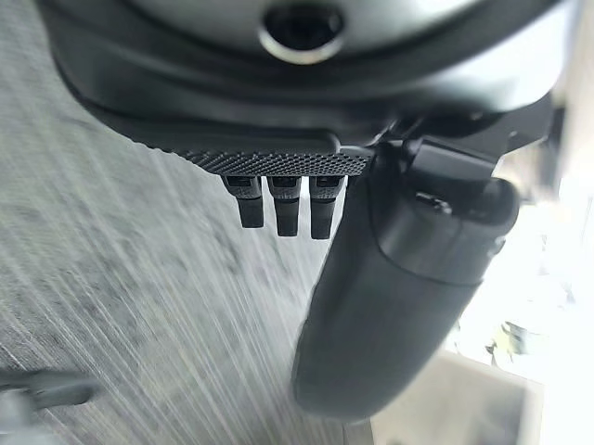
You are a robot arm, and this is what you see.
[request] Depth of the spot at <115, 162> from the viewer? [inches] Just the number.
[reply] 18.2
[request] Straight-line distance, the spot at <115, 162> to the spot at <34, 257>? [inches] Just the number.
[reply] 7.2
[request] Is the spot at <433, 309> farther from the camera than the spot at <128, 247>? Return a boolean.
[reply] False
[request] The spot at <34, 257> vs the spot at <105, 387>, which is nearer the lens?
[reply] spot at <34, 257>
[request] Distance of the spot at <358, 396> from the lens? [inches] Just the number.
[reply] 3.1
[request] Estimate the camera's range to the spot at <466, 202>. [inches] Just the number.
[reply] 2.0
